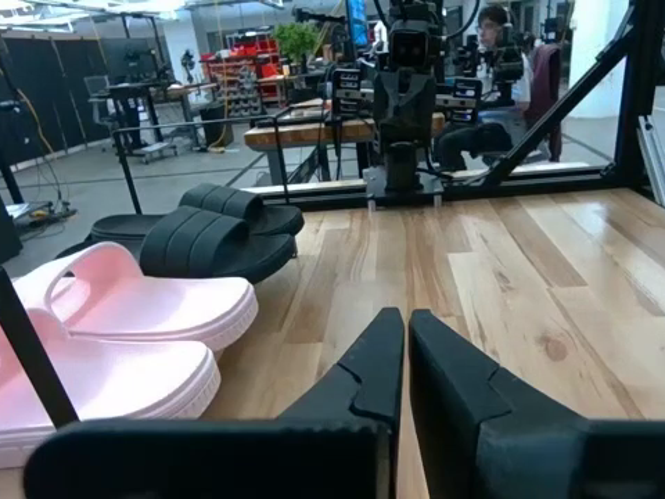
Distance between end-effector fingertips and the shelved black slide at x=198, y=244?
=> 13.5in
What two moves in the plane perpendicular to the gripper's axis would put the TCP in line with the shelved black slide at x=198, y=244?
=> left by 6.6in; down by 3.0in
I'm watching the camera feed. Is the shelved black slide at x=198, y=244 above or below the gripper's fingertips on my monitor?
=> above
